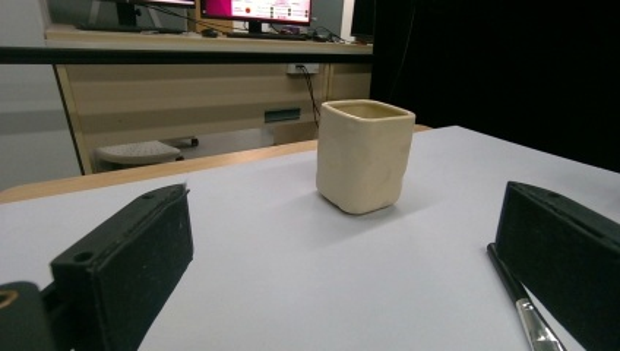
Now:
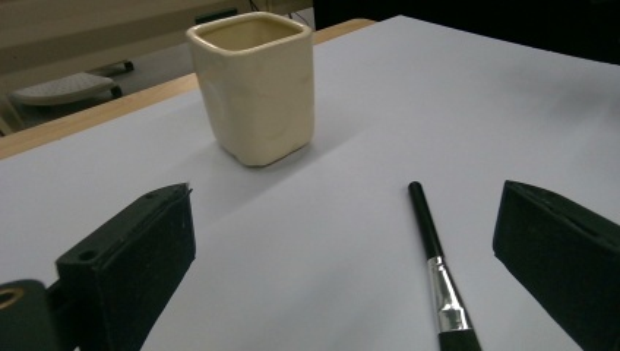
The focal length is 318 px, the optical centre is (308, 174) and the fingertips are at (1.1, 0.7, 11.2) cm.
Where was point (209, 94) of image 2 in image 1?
[329, 151]
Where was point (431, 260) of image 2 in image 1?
[520, 301]
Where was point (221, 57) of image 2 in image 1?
[354, 122]
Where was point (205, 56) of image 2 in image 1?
[337, 121]
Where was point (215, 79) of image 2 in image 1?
[340, 139]
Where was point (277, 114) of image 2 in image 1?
[380, 172]
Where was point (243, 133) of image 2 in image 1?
[352, 182]
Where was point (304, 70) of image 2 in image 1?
[406, 143]
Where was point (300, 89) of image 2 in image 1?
[399, 158]
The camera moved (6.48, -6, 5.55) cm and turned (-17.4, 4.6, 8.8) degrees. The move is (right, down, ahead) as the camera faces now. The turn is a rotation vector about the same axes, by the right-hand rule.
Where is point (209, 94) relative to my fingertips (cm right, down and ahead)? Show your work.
In image 1: (329, 151)
Lens distortion: small
Without the rotation = (329, 151) rotated by (17.4, -4.6, -8.8) degrees = (292, 48)
Parallax in x = 292 - 209 = 83 px
Pixels from centre = 292 - 308 = -16 px
Depth = (focal length * move right - pixels from centre * move ahead) / parallax = (318 * 6.48 - (-16) * 5.55) / 83 = (2060.64 - (-88.8)) / 83 = 2149.44 / 83 = 25.9 cm
Right of the camera = (x - centre x) * depth / focal length = (209 - 308) * 25.9 / 318 = -8.1 cm
Down from the camera = (y - centre y) * depth / focal length = (94 - 174) * 25.9 / 318 = -6.5 cm
From the fingertips = (right, down, depth) - fingertips = (-8.1, -6.5, 25.9) - (1.1, 0.7, 11.2) = (-9.2, -7.2, 14.7) cm
Would the fingertips close on that exact spot? no
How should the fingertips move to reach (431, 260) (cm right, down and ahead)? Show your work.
In image 1: (520, 301)
Lens distortion: small
Without the rotation = (520, 301) rotated by (17.4, -4.6, -8.8) degrees = (483, 167)
Parallax in y = 167 - 260 = -93 px
Pixels from centre = 167 - 174 = -7 px
Depth = (focal length * move down - pixels from centre * move ahead) / parallax = (318 * (-6) - (-7) * 5.55) / (-93) = (-1908 - (-38.85)) / (-93) = -1869.15 / (-93) = 20.1 cm
Right of the camera = (x - centre x) * depth / focal length = (431 - 308) * 20.1 / 318 = 7.8 cm
Down from the camera = (y - centre y) * depth / focal length = (260 - 174) * 20.1 / 318 = 5.4 cm
From the fingertips = (right, down, depth) - fingertips = (7.8, 5.4, 20.1) - (1.1, 0.7, 11.2) = (6.7, 4.7, 8.9) cm
Would the fingertips close on that exact spot? no
